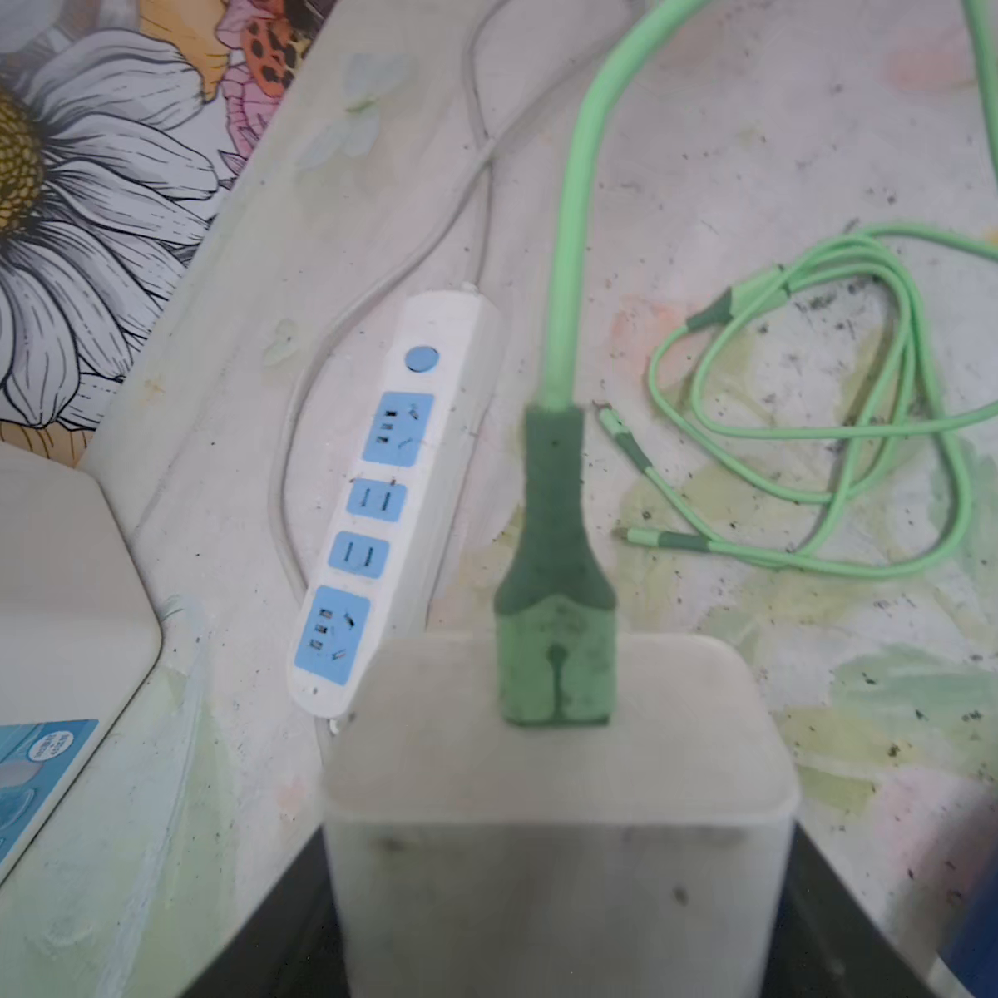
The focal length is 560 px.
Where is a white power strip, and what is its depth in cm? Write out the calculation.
Pixel: (371, 580)
Endpoints: (330, 717), (456, 291)
Size in pixels = √((456 − 330)² + (717 − 291)²) = 444 px
Actual size ≈ 19.1 cm
Depth = focal length × actual size / size in pixels = 560 × 19.1 / 444 = 24.1 cm
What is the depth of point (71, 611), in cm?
28.5
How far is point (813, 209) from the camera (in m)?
0.24
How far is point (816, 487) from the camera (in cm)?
20.2
